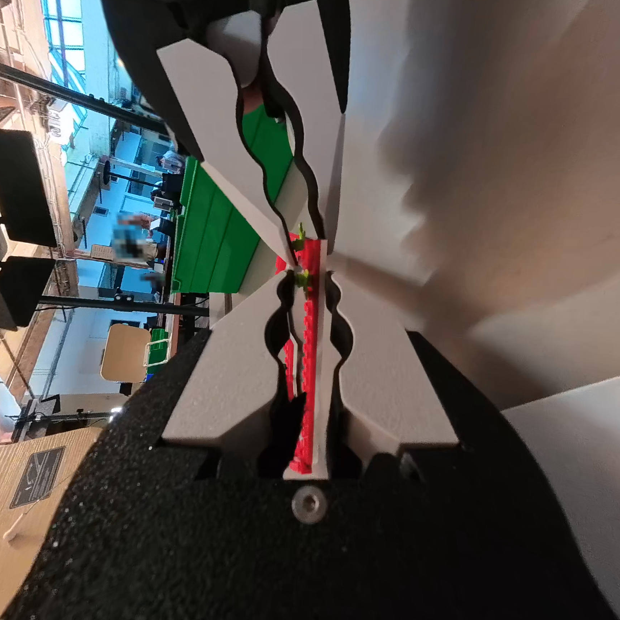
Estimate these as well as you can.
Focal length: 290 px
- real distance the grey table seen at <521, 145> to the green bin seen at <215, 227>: 33.6 cm
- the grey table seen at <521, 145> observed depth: 11.9 cm
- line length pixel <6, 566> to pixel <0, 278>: 46.8 cm
